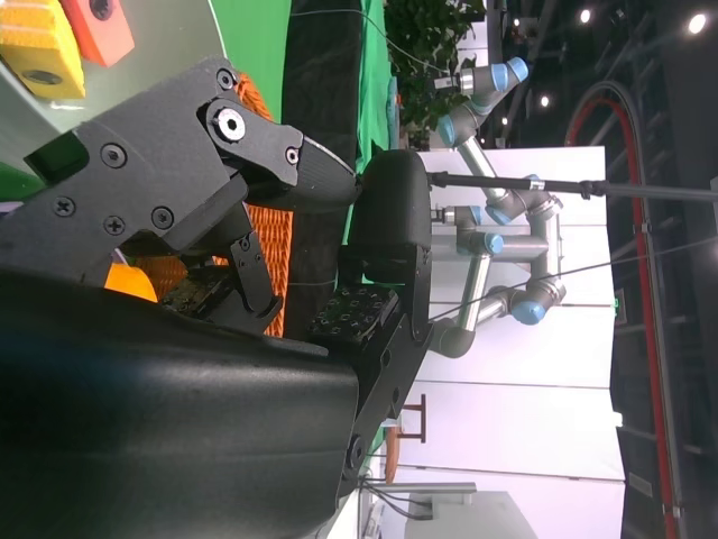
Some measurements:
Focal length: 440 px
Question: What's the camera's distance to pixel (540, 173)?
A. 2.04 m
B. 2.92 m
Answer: A. 2.04 m

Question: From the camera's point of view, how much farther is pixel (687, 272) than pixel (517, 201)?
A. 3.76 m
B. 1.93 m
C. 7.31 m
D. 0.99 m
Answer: B. 1.93 m

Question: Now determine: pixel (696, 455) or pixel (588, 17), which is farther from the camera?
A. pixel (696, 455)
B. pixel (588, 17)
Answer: B. pixel (588, 17)

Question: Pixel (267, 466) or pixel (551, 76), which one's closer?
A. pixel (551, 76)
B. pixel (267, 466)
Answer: B. pixel (267, 466)

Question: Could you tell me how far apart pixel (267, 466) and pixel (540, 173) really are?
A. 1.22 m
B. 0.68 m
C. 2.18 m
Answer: C. 2.18 m

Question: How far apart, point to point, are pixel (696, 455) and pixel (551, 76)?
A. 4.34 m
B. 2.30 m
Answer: A. 4.34 m

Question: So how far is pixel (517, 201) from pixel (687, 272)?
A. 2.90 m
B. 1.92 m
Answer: A. 2.90 m

